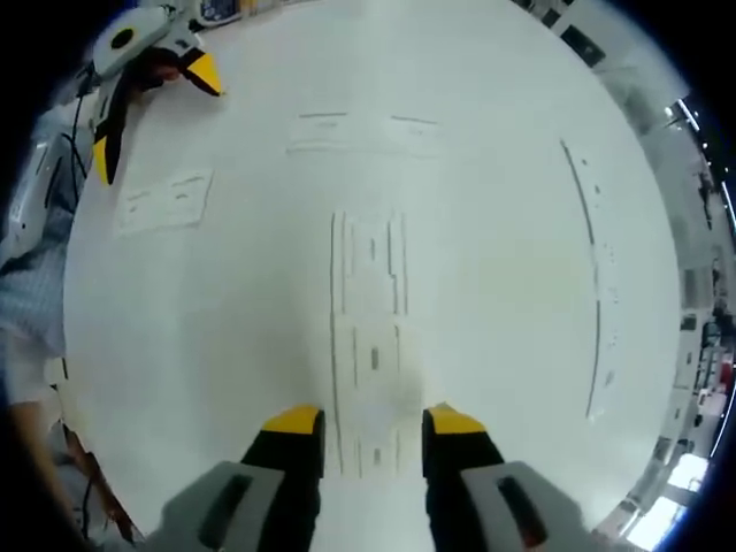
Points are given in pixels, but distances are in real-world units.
Straight-line distance, the spot at (438, 454) to the spot at (336, 457): 0.081 meters.
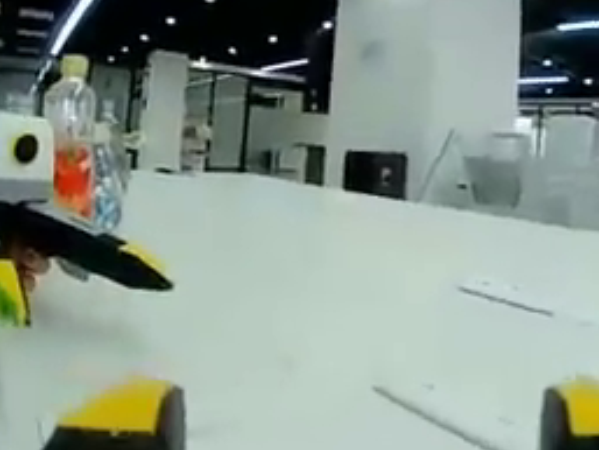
Straight-line distance, the spot at (376, 348) to the spot at (117, 299): 0.225 meters.
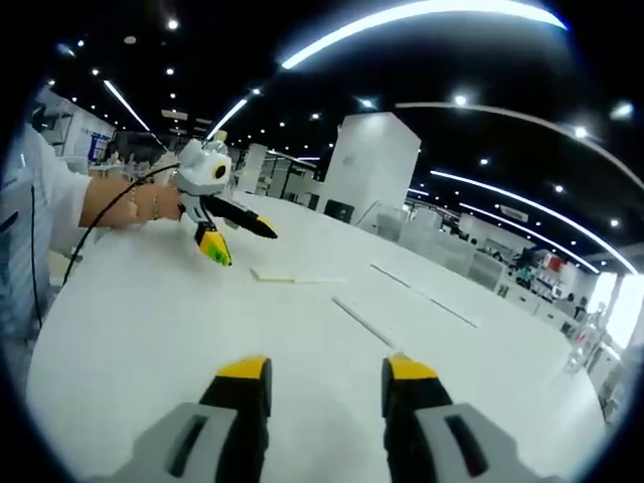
Straight-line distance, the spot at (186, 159) to the spot at (333, 375): 0.330 meters.
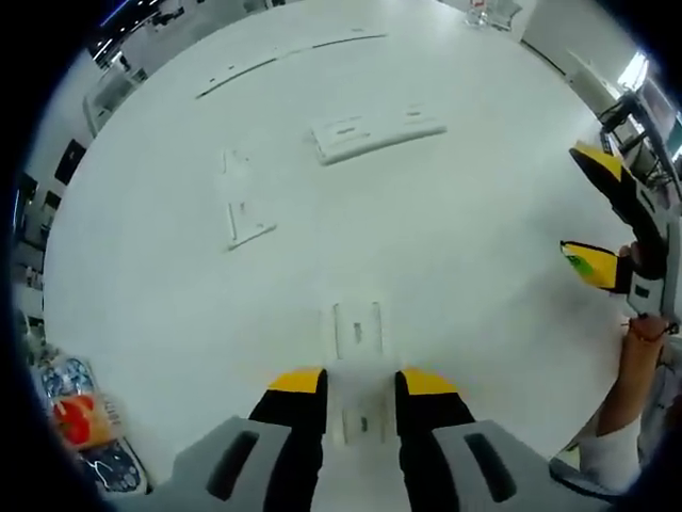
Straight-line distance, the spot at (317, 177) to the spot at (280, 422): 0.144 meters.
